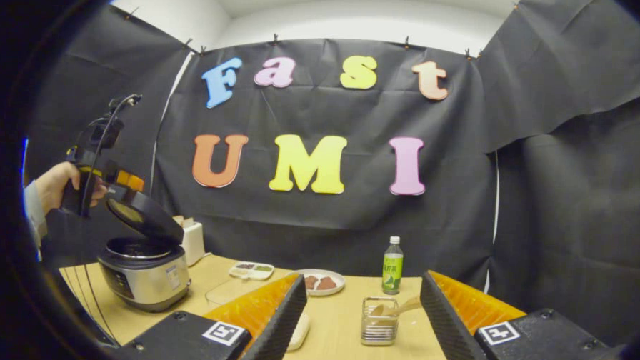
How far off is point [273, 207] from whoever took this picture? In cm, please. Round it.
105
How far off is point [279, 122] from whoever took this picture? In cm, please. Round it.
110
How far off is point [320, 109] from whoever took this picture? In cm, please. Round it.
108
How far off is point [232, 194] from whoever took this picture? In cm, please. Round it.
106
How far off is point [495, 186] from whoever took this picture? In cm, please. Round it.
84
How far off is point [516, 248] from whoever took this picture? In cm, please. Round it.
61
